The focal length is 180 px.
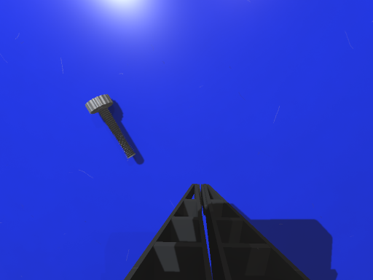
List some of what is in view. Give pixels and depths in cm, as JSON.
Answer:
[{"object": "bolt", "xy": [101, 107], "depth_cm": 14.0}]

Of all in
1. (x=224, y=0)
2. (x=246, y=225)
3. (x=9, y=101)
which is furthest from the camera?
(x=9, y=101)

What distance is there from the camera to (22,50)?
14.7 centimetres

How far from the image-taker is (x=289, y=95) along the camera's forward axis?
0.473 ft

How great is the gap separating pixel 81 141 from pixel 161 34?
0.112 m

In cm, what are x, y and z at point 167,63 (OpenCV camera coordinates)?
(-1.5, -6.0, 14.3)

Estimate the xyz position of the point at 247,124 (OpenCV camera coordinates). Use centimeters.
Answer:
(5.0, -1.3, 15.0)

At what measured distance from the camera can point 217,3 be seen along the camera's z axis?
0.438 feet

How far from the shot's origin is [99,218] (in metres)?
0.174

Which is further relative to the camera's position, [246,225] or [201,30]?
[201,30]

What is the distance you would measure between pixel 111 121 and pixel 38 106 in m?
0.070

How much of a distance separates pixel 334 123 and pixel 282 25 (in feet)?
0.286

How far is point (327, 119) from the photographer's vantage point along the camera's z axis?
0.480ft

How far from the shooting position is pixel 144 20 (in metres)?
0.138

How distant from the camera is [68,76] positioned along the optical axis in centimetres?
14.9

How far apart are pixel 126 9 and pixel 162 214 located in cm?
17.2

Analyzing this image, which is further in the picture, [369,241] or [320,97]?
[369,241]

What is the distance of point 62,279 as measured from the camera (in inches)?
7.49
